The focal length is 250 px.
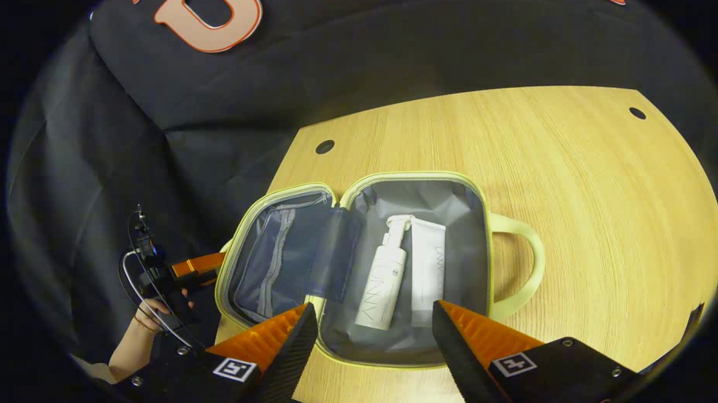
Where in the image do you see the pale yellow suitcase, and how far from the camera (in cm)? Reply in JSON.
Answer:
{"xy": [487, 214], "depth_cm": 27.2}

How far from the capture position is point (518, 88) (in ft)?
1.604

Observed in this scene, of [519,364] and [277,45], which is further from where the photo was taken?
[277,45]

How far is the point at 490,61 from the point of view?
40.6 centimetres

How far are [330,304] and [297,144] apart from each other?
55.5 cm

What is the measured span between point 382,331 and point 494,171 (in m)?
0.350

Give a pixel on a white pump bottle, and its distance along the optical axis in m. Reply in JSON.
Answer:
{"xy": [382, 287], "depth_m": 0.297}

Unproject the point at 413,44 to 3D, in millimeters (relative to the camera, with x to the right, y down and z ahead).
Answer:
(108, -366, 403)

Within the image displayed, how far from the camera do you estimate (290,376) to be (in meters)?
0.087

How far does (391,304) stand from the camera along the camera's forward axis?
0.946 feet

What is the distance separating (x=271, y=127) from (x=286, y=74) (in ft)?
0.671

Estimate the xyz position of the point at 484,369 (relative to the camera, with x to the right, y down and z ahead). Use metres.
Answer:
(0.050, 0.077, 0.068)

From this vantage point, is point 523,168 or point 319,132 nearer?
point 523,168

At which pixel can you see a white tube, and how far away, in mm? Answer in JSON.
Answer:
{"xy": [427, 271], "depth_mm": 304}

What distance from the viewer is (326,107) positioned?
60.3cm

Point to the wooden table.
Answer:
(605, 187)

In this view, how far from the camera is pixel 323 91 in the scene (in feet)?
1.796

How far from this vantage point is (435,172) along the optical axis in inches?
13.88

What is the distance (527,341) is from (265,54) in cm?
63.9

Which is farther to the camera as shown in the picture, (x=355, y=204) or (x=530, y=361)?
(x=355, y=204)

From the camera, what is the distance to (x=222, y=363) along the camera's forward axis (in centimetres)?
6.8
